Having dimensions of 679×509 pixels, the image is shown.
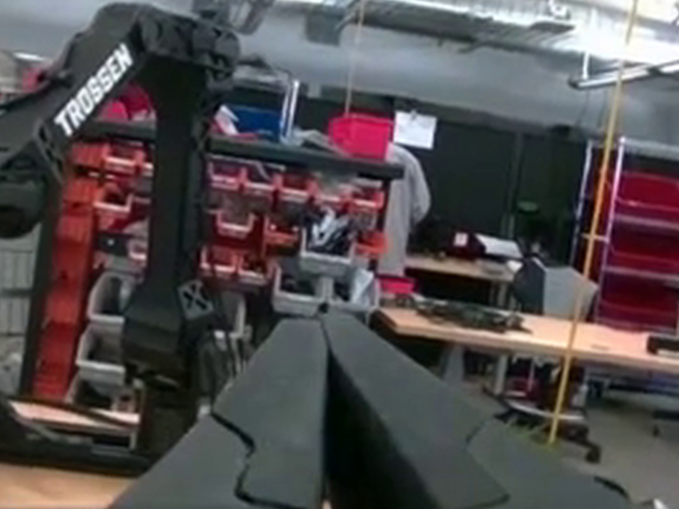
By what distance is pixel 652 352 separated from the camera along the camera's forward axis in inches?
99.56

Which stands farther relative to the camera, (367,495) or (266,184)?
(266,184)

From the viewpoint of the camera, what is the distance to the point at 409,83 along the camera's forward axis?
489.3 centimetres

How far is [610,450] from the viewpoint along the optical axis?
3826 millimetres

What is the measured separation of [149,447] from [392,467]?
677mm

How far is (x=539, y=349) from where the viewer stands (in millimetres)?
2330

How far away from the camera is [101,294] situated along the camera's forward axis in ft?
7.45

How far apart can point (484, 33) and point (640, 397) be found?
86.48 inches

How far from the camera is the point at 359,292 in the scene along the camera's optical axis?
7.303ft

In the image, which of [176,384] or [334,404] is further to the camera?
[176,384]

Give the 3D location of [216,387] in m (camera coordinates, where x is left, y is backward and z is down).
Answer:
(0.110, -0.711, 0.116)

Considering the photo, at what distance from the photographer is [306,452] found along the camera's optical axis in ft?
0.23

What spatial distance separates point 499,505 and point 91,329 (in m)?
2.31

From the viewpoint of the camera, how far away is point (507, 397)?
12.970ft

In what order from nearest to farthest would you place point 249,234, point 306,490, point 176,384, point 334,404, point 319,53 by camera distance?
point 306,490, point 334,404, point 176,384, point 249,234, point 319,53

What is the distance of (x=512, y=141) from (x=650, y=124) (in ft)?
3.49

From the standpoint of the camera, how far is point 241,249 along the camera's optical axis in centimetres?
220.5

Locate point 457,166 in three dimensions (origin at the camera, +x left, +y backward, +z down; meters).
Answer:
(-0.645, -4.691, -0.502)

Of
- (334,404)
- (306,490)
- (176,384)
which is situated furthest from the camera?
(176,384)

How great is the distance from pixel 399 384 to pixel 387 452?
1.1 cm

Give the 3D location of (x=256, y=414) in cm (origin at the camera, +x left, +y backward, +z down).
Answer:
(0.8, -7.4, 1.5)

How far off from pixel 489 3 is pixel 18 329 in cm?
329.8
